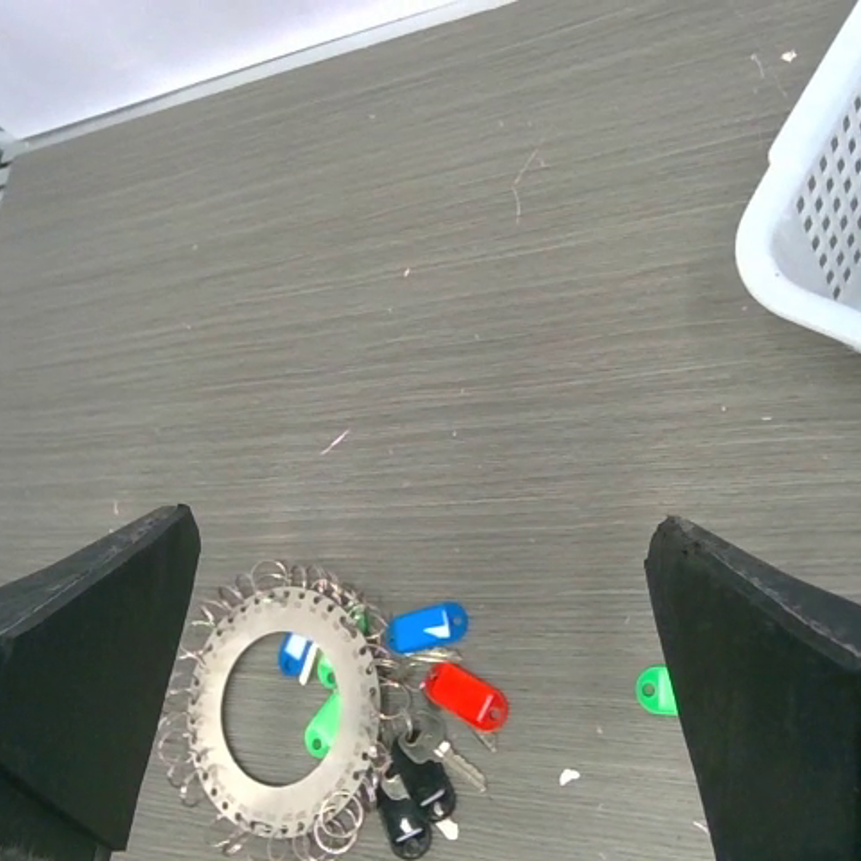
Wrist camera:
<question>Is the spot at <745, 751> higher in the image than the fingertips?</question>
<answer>No.</answer>
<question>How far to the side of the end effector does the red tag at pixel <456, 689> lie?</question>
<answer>Should be 15 mm to the right.</answer>
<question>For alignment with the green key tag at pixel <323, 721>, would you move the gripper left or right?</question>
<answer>Left for the green key tag at pixel <323, 721>.</answer>
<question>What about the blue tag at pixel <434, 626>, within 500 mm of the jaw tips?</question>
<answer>Yes.</answer>
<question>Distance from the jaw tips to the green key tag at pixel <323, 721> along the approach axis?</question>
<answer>That'd be 77 mm.</answer>
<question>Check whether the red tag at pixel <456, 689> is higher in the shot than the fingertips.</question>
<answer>No.</answer>
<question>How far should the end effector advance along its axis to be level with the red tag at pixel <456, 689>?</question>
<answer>Approximately 80 mm.</answer>
